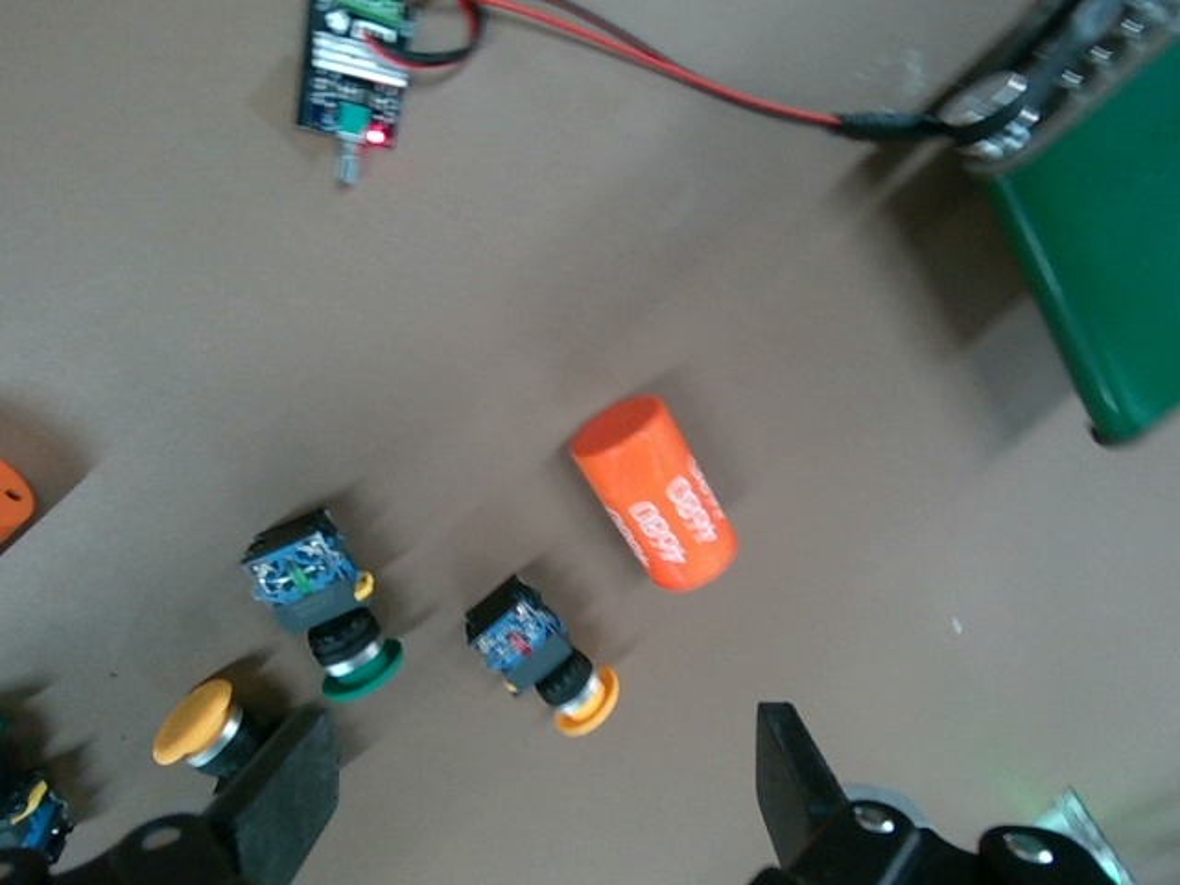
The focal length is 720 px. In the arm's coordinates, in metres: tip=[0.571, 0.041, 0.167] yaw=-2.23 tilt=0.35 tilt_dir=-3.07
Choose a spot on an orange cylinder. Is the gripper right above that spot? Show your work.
Orange cylinder: at (637, 461)
Spot straight below the gripper: (480, 460)
Offset right in the picture ~ 0.060 m
Offset up in the picture ~ 0.009 m
Picture right, in the arm's axes = (cos(yaw), sin(yaw)) = (cos(-2.23), sin(-2.23)) = (-0.612, -0.790)
Picture up, in the arm's axes = (-sin(yaw), cos(yaw)) = (0.790, -0.612)
Move = offset right * picture right + offset up * picture up = 0.060 * (-0.612, -0.790) + 0.009 * (0.790, -0.612) = (-0.030, -0.053) m
New position = tip + move = (0.571, 0.041) + (-0.030, -0.053) = (0.541, -0.012) m
Length of the move = sqrt((-0.030)**2 + (-0.053)**2) = 0.061 m
Lined up (within 0.02 m)? 0.061 >= 0.02, so no
